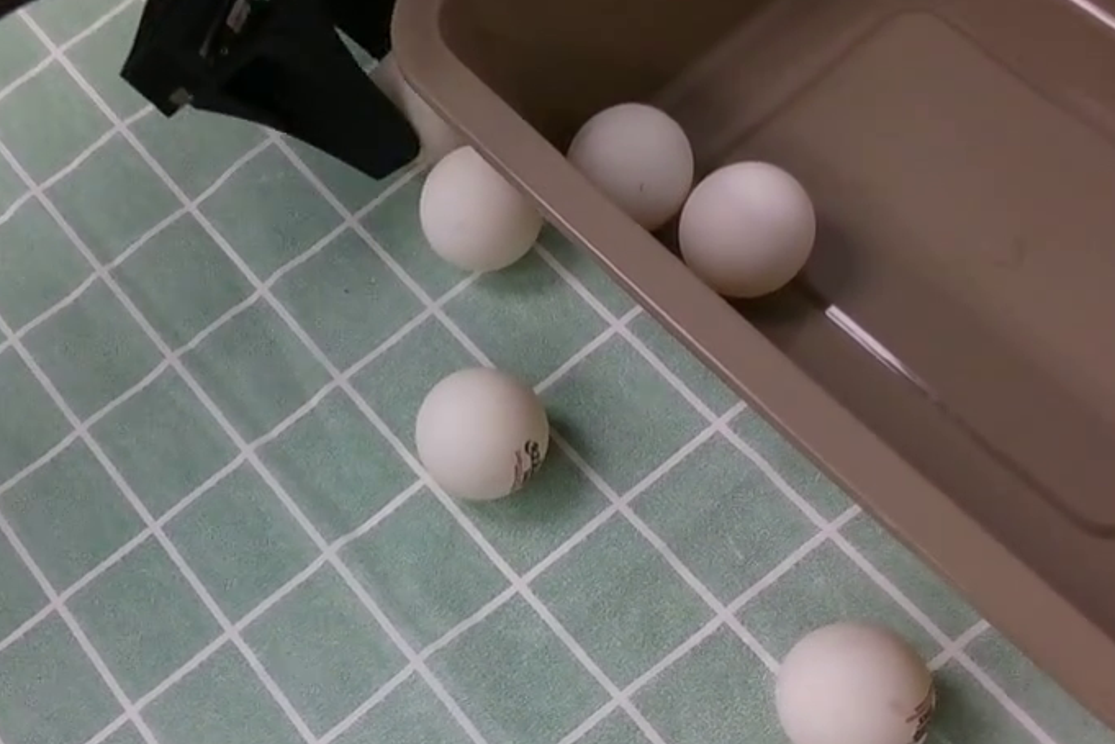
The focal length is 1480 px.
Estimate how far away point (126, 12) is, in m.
0.572
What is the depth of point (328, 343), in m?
0.498
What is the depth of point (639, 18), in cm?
47.9
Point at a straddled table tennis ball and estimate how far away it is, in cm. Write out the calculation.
Position in the image: (855, 677)
Edges: (776, 698), (934, 698)
Apparent size = 934 - 776 = 158 px
Real size: about 3.9 cm
Distance from the camera = focal length * real size / apparent size = 1480 * 3.9 / 158 = 36.5 cm
